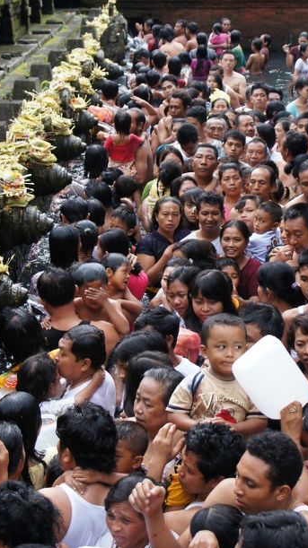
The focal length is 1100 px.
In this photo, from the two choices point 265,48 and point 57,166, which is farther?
point 265,48

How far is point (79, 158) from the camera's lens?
11946mm

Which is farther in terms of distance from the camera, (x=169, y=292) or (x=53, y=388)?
(x=169, y=292)

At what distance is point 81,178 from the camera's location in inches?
441

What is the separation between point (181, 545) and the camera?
3.72m

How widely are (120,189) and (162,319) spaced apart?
125 inches

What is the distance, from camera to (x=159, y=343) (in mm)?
5343

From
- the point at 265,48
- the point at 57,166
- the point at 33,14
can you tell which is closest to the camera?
the point at 57,166

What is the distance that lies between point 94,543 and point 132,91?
375 inches

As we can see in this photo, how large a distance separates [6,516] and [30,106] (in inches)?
270

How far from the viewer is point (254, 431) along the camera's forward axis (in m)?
4.75

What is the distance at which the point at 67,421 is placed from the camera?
4232 millimetres

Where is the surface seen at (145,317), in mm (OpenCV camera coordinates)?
(-42, 229, 5743)

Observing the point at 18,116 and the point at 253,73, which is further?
the point at 253,73

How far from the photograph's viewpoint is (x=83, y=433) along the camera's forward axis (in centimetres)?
419

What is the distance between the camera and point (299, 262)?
6012mm

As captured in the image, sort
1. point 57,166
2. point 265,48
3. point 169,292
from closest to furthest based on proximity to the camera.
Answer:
1. point 169,292
2. point 57,166
3. point 265,48

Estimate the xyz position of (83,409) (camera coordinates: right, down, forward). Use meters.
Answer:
(-0.27, 0.52, 4.27)

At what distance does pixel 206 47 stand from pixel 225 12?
8.19m

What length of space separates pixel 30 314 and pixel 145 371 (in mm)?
1162

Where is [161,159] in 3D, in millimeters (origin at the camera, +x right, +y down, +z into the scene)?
(63, -1013, 9665)

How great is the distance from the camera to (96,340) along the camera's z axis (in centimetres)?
521

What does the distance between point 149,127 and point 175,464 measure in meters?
7.54
